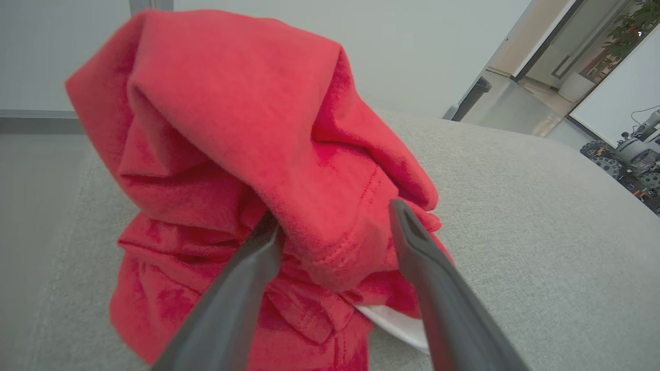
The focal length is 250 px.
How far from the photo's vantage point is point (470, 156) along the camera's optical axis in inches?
14.72

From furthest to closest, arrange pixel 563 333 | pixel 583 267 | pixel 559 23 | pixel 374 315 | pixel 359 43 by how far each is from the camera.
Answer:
1. pixel 559 23
2. pixel 359 43
3. pixel 583 267
4. pixel 563 333
5. pixel 374 315

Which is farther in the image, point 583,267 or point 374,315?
point 583,267

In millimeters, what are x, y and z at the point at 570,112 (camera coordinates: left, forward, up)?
(-2749, 2756, 819)

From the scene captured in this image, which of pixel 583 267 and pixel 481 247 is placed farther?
pixel 583 267

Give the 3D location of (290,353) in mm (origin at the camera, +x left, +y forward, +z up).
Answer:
(19, 125, -85)

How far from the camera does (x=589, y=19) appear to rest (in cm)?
275.2

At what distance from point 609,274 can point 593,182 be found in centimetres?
33.7

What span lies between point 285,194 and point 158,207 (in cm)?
6.6

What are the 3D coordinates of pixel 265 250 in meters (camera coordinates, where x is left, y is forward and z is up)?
(0.020, 0.082, -0.021)

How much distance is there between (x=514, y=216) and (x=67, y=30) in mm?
805

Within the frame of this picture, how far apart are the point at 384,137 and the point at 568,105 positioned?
4.342 meters

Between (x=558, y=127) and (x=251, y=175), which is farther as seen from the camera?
(x=558, y=127)

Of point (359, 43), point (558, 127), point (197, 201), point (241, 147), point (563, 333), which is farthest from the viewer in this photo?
point (558, 127)

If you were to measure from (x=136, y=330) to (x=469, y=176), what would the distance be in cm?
36.0

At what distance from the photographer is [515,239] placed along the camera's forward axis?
270mm

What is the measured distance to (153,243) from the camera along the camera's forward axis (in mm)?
117

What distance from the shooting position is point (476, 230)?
25.9cm

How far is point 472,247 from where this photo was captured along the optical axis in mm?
240

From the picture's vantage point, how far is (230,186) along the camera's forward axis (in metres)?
0.113

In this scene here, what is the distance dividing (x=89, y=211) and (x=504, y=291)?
1.110ft

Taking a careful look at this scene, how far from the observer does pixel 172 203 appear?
4.30 inches

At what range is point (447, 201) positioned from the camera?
10.89 inches
